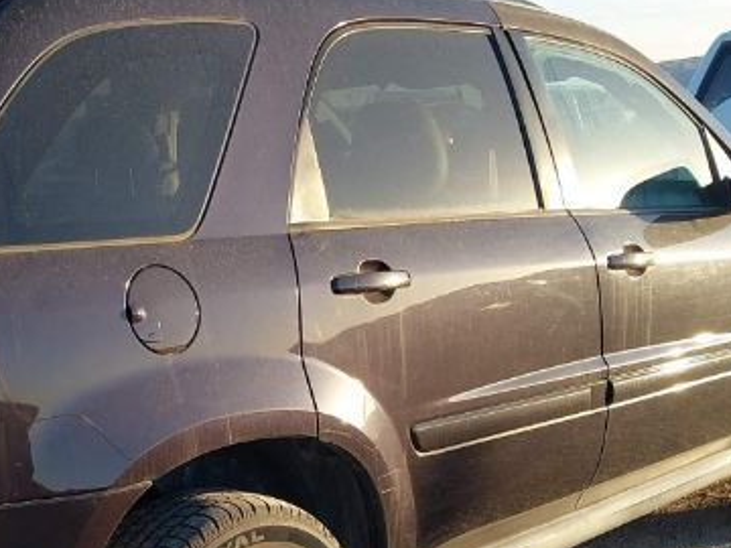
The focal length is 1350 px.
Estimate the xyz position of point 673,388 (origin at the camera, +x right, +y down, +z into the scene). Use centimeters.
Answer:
(88, 34, 403)

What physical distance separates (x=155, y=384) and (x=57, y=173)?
439 mm

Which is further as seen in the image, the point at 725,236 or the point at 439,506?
the point at 725,236

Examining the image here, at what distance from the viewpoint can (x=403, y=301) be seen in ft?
10.0

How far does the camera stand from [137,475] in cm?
245

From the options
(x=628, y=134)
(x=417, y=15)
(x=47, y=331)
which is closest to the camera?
(x=47, y=331)

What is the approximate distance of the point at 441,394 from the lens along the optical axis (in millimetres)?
3150

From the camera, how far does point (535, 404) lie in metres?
3.47

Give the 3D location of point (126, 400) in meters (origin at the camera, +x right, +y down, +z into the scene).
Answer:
(-0.44, 0.23, 2.44)

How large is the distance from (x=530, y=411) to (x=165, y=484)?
43.2 inches

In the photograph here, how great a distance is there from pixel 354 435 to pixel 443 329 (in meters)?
0.40

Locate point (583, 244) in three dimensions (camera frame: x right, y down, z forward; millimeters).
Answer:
(569, -74, 3693)

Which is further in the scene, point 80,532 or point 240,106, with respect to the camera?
point 240,106

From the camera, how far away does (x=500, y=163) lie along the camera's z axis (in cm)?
358

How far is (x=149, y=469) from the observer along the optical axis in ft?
8.11

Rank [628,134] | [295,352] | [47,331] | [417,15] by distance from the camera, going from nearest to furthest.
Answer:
[47,331], [295,352], [417,15], [628,134]

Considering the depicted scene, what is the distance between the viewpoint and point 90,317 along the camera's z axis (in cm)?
242

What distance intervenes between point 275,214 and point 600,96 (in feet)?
5.32

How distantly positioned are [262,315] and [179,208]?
10.7 inches

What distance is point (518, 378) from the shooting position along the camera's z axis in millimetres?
3409

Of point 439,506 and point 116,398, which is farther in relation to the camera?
point 439,506

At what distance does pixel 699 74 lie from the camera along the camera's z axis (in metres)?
8.72

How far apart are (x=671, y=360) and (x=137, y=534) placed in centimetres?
199
